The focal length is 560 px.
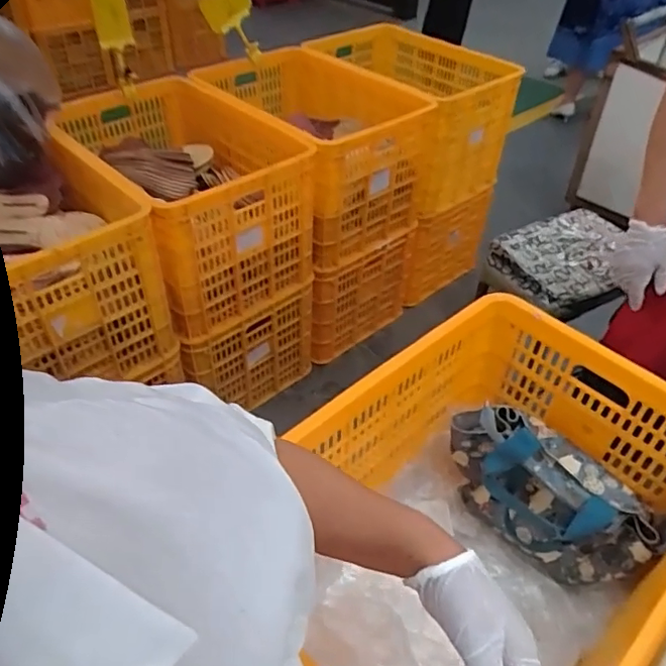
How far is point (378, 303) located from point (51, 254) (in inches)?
43.79

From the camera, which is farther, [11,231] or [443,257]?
[443,257]

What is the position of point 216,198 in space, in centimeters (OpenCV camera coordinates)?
(-23.5, -27.2, 113.3)

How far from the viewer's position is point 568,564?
880 millimetres

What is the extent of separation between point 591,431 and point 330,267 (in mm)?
854

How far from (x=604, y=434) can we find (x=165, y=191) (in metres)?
1.15

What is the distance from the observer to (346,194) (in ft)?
4.73

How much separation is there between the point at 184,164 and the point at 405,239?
0.70 m

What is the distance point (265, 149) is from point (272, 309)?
41.3cm

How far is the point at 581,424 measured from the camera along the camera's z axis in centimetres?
92.1

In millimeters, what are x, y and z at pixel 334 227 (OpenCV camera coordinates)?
(4, -278, 1484)

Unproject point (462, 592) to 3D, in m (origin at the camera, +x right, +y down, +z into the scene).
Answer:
(0.092, 0.185, 0.400)

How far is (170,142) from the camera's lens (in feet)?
5.29

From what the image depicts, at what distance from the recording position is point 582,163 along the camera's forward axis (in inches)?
99.51

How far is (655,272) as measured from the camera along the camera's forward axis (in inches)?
38.11

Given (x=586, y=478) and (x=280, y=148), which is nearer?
(x=586, y=478)

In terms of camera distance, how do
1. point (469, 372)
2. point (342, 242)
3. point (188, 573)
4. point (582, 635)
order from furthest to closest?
point (342, 242) > point (469, 372) > point (582, 635) > point (188, 573)

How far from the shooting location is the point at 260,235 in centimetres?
128.7

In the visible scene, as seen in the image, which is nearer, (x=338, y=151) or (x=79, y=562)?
(x=79, y=562)

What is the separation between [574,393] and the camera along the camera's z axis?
902 millimetres

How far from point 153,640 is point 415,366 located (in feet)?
2.09

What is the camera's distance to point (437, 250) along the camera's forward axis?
6.588ft

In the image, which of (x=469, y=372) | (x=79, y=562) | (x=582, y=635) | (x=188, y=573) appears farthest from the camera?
(x=469, y=372)
